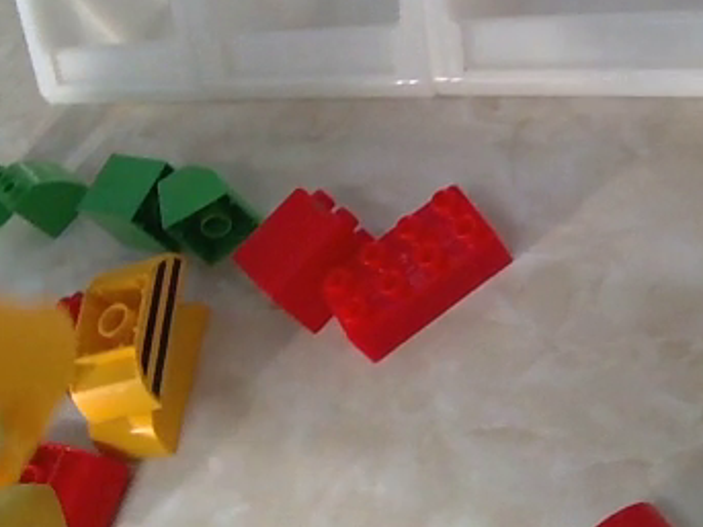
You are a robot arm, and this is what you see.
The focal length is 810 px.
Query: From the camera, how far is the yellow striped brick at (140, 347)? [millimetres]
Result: about 300 mm
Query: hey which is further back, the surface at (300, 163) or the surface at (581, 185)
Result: the surface at (300, 163)
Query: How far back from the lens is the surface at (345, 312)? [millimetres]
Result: about 287 mm
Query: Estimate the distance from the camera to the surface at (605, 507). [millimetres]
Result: about 234 mm
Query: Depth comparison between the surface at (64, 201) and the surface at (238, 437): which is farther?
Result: the surface at (64, 201)
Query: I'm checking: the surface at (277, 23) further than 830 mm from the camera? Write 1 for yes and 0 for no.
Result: 0
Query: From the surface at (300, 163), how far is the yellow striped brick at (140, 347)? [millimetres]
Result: about 116 mm
